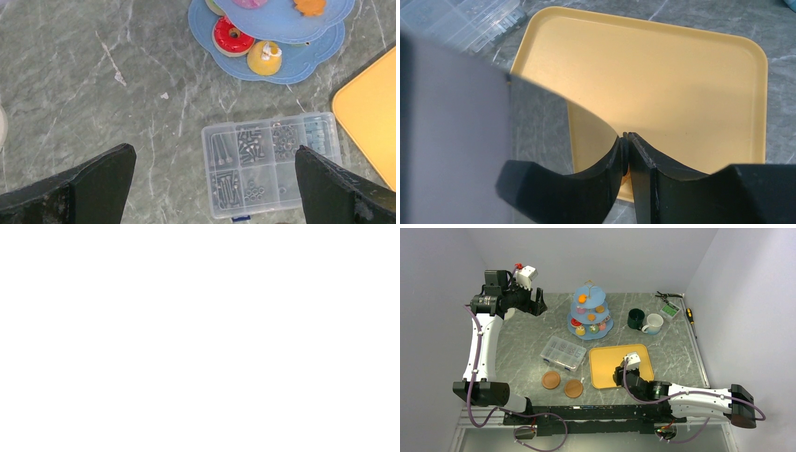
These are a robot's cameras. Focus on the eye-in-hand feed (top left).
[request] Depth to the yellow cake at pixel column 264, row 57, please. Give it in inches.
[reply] approx. 17.4 inches
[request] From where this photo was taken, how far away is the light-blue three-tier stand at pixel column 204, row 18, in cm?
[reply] approx. 48.9 centimetres
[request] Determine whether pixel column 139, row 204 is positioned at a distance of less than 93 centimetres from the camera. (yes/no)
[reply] yes
